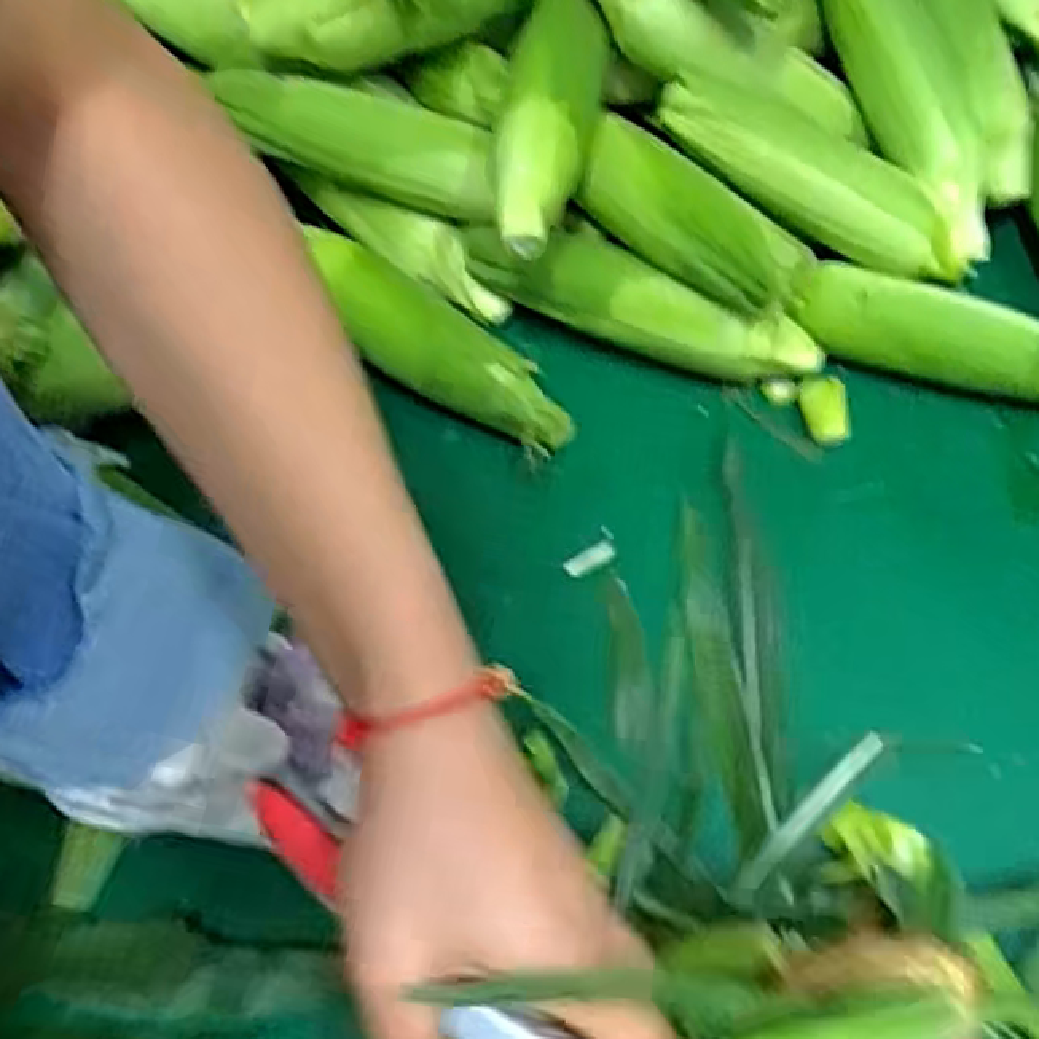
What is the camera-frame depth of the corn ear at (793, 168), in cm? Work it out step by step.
Edge pixels: (663, 92), (969, 271)
Real size across the view ≈ 21.0 cm
Apparent size = √((969 − 663)² + (271 − 92)²) = 355 px
Focal length ≈ 970 px
Distance = focal length × real size / apparent size = 970 × 21.0 / 355 = 57.4 cm
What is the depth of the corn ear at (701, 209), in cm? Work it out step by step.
Edge pixels: (590, 146), (794, 294)
Real size across the view ≈ 14.9 cm
Apparent size = √((794 − 590)² + (294 − 146)²) = 252 px
Distance = focal length × real size / apparent size = 970 × 14.9 / 252 = 57.4 cm
